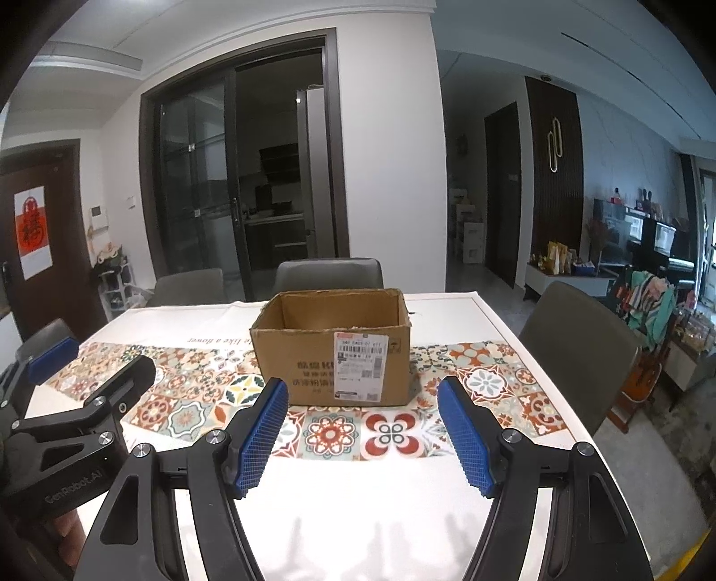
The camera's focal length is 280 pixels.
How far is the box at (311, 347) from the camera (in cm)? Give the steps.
Actual span ≈ 22.5 cm
Opposite edges: (254, 349), (409, 346)
Apparent span = √((409 - 254)² + (349 - 346)²) = 155 px
Depth = focal length × actual span / apparent span = 280 × 22.5 / 155 = 40.6 cm
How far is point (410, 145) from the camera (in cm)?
133.3
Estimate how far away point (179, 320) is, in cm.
77.7
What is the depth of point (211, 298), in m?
0.91
